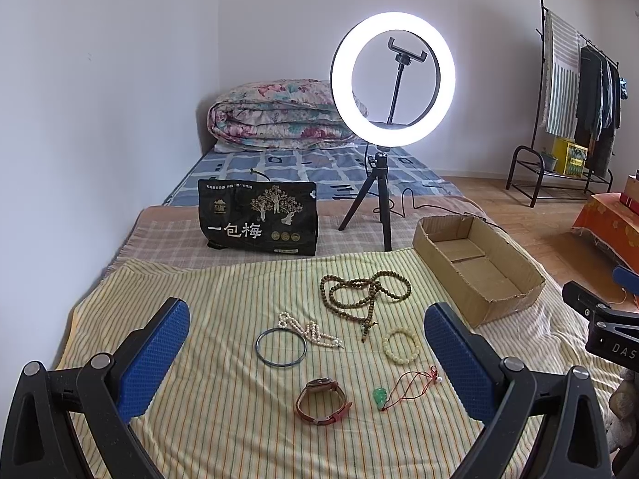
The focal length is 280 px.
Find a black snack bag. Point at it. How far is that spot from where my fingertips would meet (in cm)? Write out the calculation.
Where the fingertips would meet: at (303, 294), depth ≈ 13.1 cm
Black snack bag: at (260, 219), depth ≈ 54.1 cm
Ahead = object depth - fingertip depth = 54.1 - 13.1 = 41.0 cm
Right of the fingertips ≈ -8.4 cm
Down from the fingertips ≈ -3.8 cm
Total distance = √(ahead² + right² + down²) = √(41.0² + (-8.4)² + (-3.8)²) = 42.0 cm
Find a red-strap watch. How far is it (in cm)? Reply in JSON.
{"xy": [322, 400], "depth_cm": 29.2}
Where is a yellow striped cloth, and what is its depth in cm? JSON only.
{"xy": [221, 428], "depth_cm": 25.1}
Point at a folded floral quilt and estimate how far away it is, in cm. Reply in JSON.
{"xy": [278, 115], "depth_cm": 123.5}
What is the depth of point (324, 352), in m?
0.36
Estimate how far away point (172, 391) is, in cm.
28.3
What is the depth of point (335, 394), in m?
0.30
